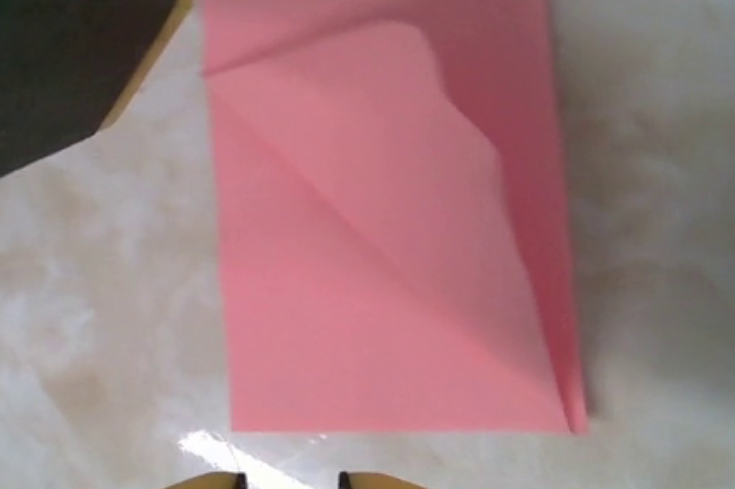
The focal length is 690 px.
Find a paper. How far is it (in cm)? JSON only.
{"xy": [396, 256], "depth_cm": 17.9}
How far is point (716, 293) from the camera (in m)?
0.145
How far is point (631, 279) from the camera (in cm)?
15.3
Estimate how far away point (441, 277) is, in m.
0.173
